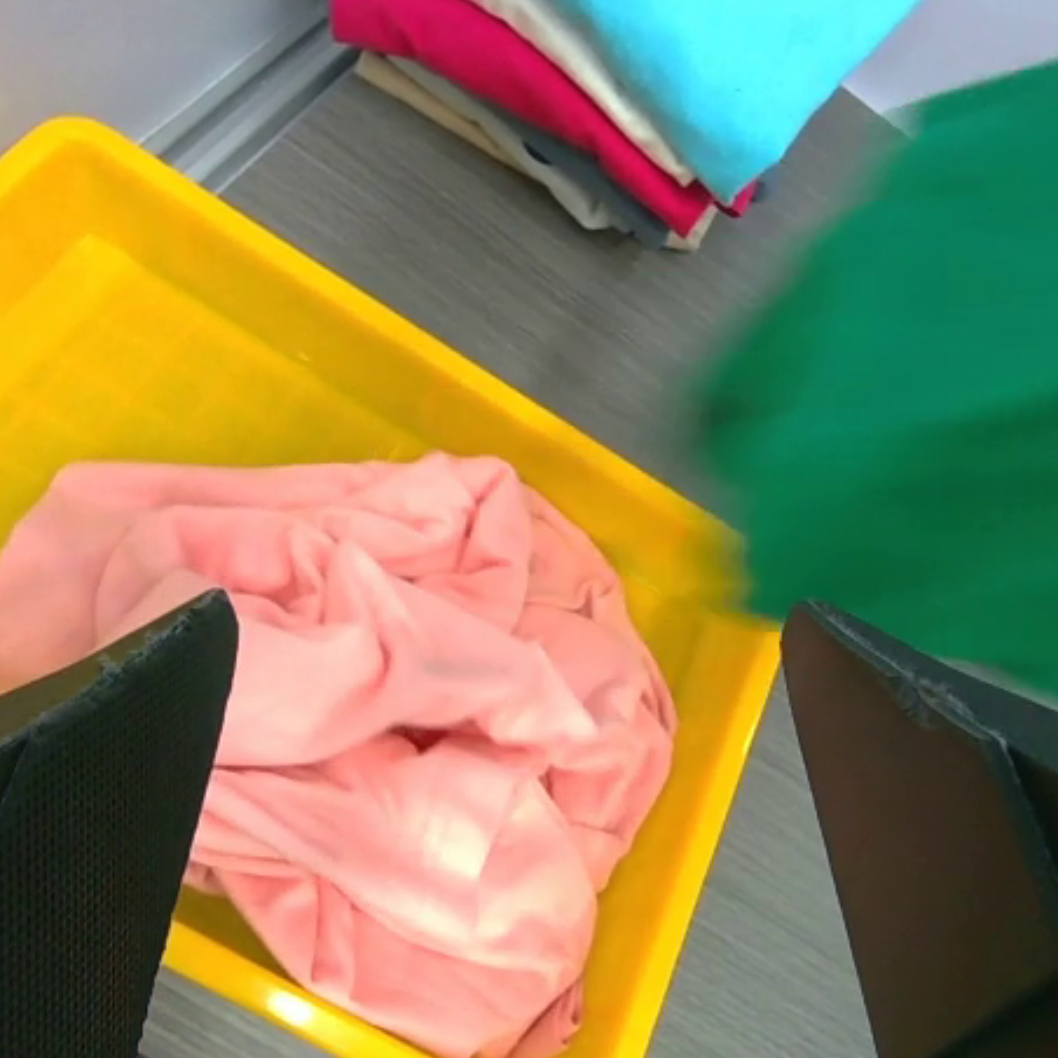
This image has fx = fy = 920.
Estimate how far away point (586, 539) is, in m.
0.42
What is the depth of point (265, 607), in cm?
31.1
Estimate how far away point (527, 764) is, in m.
0.31
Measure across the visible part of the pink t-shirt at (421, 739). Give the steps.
Actual size ≈ 24.2 cm
Opposite edges: (108, 461), (598, 896)
Apparent size = sqrt((598 - 108)^2 + (896 - 461)^2) = 655 px
